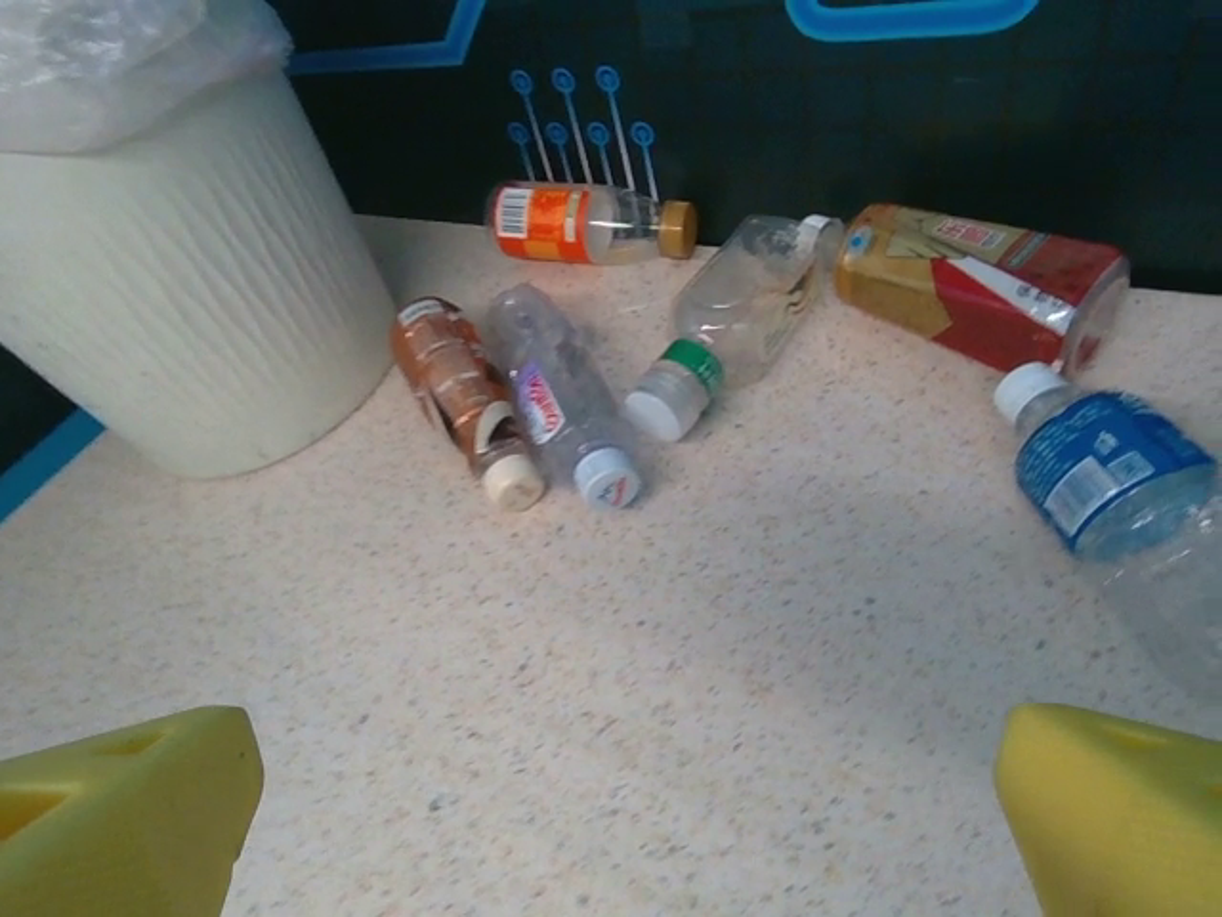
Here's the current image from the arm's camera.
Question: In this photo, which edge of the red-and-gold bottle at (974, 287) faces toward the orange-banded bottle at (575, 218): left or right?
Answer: left

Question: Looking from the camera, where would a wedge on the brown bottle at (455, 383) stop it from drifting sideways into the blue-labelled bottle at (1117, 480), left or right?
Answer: right

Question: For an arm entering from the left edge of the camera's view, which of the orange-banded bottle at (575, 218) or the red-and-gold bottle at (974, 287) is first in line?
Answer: the orange-banded bottle

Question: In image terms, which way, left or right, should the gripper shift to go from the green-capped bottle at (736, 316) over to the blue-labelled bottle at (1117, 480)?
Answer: right

